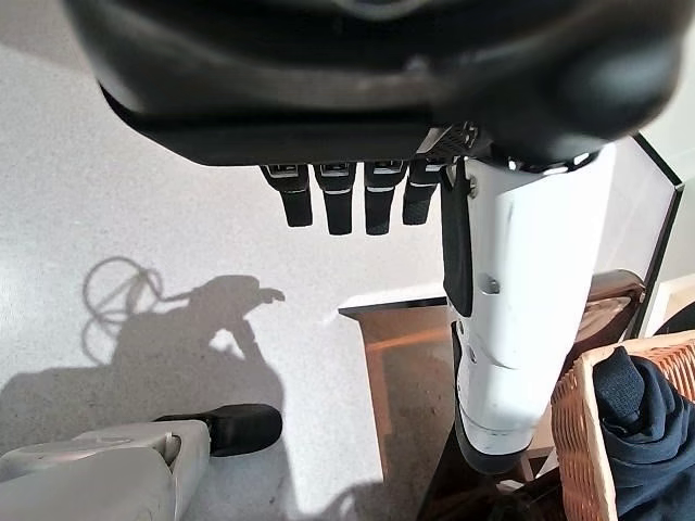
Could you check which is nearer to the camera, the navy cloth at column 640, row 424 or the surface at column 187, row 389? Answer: Of the navy cloth at column 640, row 424 and the surface at column 187, row 389, the lower depth value goes to the navy cloth at column 640, row 424.
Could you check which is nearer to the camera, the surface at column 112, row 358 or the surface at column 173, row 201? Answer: Of the surface at column 112, row 358 and the surface at column 173, row 201, the lower depth value goes to the surface at column 112, row 358.
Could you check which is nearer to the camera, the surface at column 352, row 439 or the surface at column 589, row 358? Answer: Of the surface at column 352, row 439 and the surface at column 589, row 358, the lower depth value goes to the surface at column 589, row 358.
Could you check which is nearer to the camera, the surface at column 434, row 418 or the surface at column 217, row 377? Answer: Of the surface at column 434, row 418 and the surface at column 217, row 377, the lower depth value goes to the surface at column 217, row 377.
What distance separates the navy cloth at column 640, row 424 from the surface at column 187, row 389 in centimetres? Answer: The distance of the navy cloth at column 640, row 424 from the surface at column 187, row 389 is about 53 cm.
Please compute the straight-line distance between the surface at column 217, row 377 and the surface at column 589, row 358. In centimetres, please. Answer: The estimated distance from the surface at column 589, row 358 to the surface at column 217, row 377 is 48 cm.
